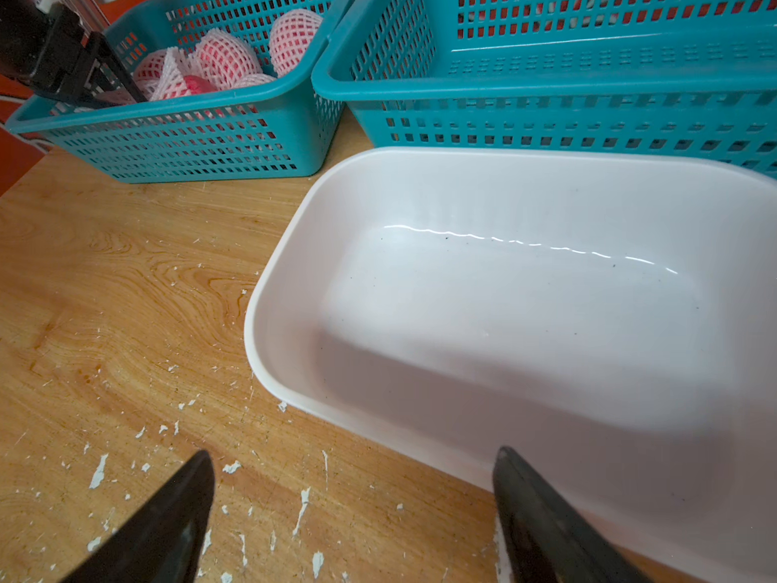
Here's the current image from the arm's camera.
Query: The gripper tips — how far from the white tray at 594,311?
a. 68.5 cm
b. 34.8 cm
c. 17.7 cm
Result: c.
